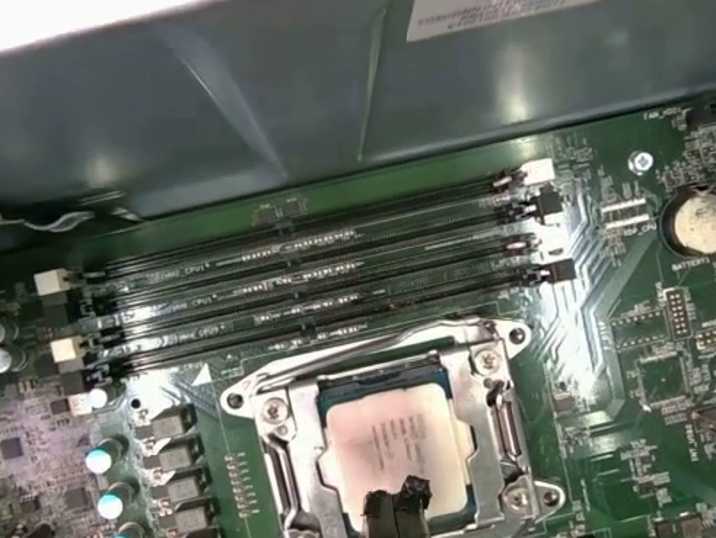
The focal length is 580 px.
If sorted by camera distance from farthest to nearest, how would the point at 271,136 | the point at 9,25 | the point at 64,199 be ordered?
the point at 64,199 > the point at 271,136 > the point at 9,25

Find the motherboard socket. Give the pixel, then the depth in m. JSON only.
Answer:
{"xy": [276, 435], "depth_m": 0.186}

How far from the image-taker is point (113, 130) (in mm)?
103

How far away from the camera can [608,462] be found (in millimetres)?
192

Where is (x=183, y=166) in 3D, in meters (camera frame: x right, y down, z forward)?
(-0.043, -0.025, 0.143)

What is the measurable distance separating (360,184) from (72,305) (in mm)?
96

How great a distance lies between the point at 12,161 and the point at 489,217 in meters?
0.132

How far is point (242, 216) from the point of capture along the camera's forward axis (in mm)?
187

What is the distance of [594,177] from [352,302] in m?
0.090

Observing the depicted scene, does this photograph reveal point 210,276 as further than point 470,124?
Yes

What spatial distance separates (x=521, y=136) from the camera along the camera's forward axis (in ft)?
0.621

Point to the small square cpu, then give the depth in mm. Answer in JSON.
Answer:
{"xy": [397, 445], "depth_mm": 182}

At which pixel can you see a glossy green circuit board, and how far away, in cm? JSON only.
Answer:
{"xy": [652, 327], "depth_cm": 19.2}

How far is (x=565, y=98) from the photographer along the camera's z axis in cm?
15.2

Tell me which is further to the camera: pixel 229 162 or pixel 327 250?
pixel 327 250

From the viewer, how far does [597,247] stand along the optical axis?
19.1 cm

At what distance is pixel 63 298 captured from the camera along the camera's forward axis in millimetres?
172

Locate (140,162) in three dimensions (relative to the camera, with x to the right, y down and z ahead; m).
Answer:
(-0.049, -0.024, 0.130)

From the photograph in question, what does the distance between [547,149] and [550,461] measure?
104 millimetres

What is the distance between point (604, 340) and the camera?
192mm
